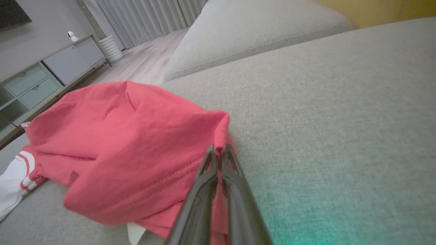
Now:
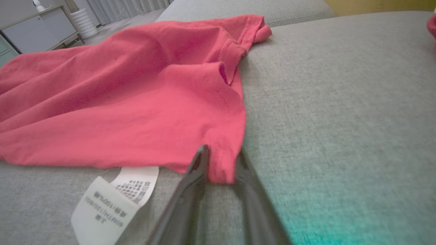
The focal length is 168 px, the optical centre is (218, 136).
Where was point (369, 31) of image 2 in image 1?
[388, 45]
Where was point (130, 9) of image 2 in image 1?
[151, 32]
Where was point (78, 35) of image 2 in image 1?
[106, 59]
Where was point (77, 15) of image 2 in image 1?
[105, 42]
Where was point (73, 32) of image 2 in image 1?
[102, 57]
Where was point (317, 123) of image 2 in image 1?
[346, 138]
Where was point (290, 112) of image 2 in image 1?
[320, 128]
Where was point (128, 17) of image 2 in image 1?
[149, 40]
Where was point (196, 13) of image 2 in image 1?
[217, 35]
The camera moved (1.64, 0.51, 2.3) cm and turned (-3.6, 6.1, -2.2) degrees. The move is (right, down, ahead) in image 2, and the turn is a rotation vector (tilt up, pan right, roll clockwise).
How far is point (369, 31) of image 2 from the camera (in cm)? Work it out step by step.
Match in image 1: (388, 45)
Lens distortion: too large to triangulate
Depth by eye ≈ 17.9 cm
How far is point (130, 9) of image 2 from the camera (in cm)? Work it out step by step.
Match in image 1: (151, 32)
Lens distortion: small
With the camera's turn undone = (151, 32) rotated by (3.6, -6.1, 2.2) degrees = (130, 8)
Shift in y = 8 - 9 = -1 px, too small to triangulate
Depth by eye ≈ 287.6 cm
